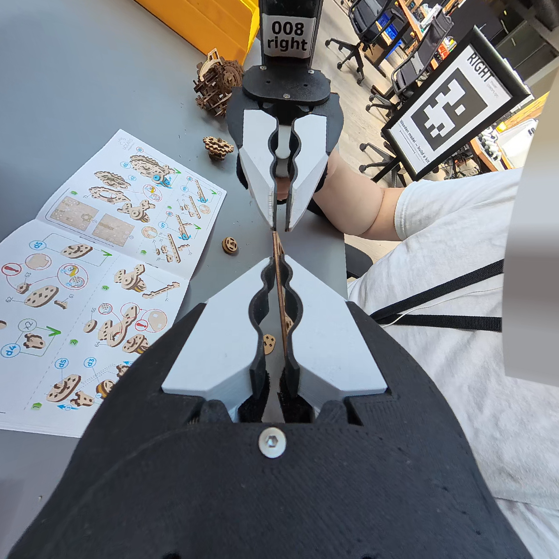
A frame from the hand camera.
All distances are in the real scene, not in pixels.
d(point (267,495), point (495,1)) ... 776.1 cm
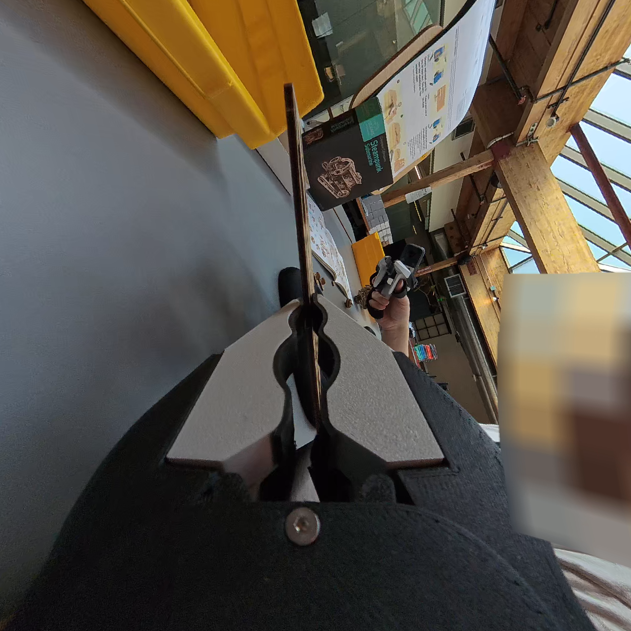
d(point (220,77), point (64,217)) ... 15.2 cm
